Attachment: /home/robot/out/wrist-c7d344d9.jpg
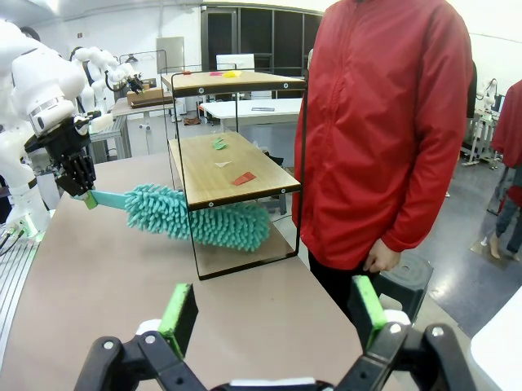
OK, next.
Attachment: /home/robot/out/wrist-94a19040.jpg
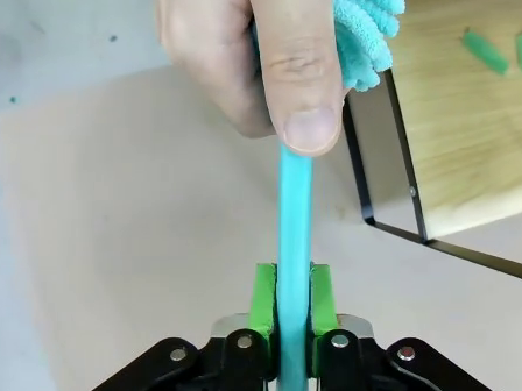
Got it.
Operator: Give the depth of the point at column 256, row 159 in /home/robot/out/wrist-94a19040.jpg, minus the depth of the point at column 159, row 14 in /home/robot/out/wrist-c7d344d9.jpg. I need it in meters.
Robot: -4.67 meters
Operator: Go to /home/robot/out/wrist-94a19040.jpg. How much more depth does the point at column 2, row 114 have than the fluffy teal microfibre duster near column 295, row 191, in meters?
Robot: 0.31 meters
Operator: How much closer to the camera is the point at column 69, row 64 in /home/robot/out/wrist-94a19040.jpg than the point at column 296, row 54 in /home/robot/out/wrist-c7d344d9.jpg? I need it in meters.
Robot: 5.86 meters
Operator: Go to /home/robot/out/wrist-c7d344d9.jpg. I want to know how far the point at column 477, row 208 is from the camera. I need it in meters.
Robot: 2.18 meters
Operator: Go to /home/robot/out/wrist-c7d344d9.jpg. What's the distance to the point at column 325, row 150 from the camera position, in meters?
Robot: 0.61 meters
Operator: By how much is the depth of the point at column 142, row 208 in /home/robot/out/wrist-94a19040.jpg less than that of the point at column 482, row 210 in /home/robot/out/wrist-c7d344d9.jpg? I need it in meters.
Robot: 1.72 meters
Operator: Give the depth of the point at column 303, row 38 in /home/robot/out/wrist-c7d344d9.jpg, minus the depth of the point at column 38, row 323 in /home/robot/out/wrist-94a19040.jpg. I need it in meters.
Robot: 6.58 meters
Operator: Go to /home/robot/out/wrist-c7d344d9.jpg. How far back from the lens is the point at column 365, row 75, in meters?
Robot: 0.48 meters
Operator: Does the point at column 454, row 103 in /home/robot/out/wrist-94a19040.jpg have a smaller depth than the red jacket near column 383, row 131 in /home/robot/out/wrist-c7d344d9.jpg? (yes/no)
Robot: Yes
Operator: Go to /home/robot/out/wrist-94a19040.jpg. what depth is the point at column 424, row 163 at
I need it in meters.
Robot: 0.28 meters
